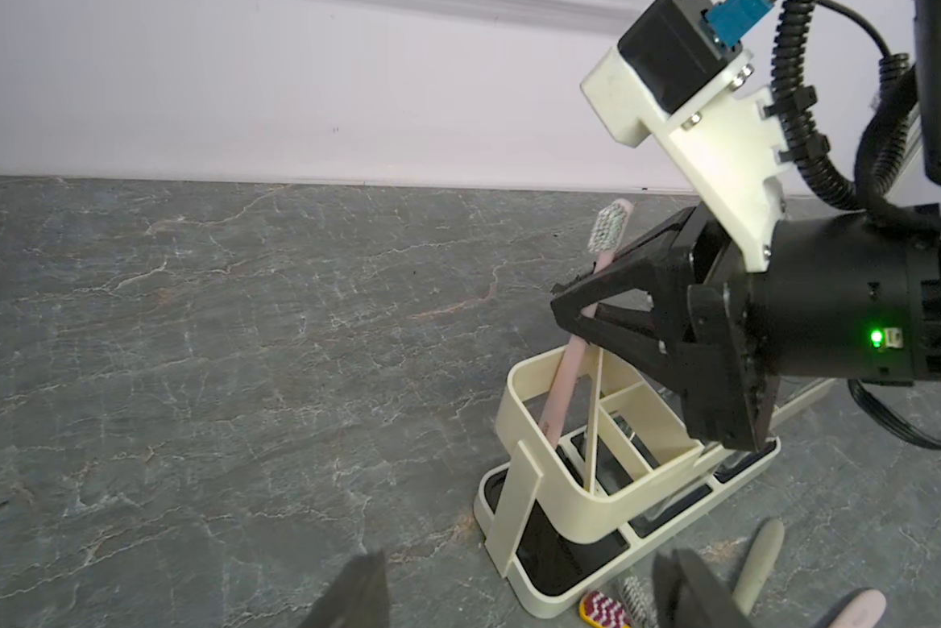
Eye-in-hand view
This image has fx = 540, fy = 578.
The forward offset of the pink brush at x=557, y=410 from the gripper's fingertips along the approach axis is 153 millimeters.
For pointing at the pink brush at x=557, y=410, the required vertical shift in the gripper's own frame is down.
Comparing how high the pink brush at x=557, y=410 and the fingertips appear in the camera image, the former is higher.
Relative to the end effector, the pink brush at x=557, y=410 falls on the right.
